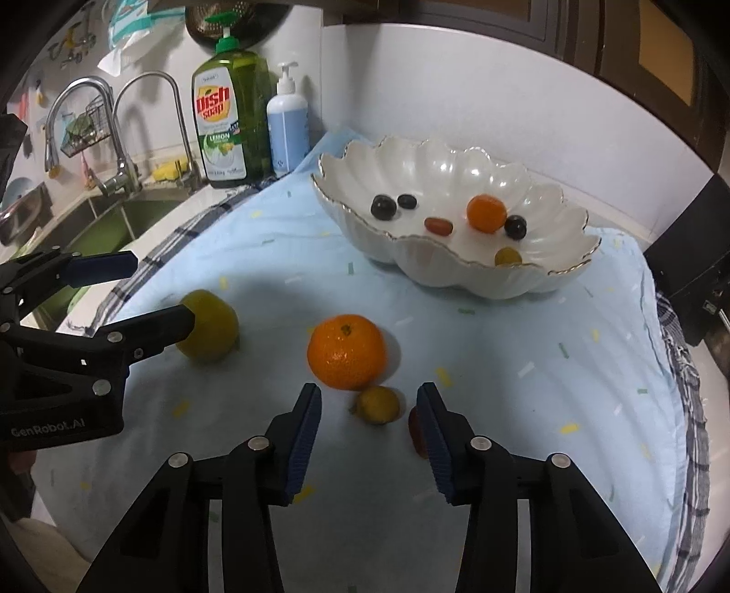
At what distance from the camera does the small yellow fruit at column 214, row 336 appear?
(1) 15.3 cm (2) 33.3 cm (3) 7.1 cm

(1) 15.3 cm

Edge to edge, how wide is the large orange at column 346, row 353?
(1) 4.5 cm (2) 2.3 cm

(1) 4.5 cm

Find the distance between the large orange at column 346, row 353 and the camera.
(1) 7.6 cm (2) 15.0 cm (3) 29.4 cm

(2) 15.0 cm

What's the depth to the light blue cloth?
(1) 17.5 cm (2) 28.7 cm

(1) 17.5 cm

